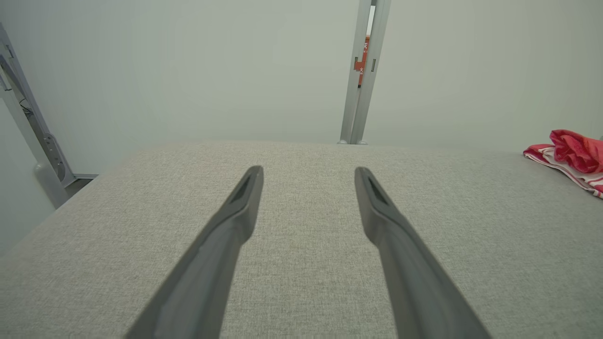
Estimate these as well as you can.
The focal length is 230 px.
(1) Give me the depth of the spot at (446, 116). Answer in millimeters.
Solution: 743 millimeters
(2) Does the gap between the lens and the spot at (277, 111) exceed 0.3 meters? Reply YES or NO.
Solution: YES
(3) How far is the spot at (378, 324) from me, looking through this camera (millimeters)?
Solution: 177 millimeters
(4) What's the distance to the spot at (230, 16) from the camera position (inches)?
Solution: 22.9 inches
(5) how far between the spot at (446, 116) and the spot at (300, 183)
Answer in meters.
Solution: 0.664 meters
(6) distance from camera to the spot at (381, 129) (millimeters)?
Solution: 762 millimeters
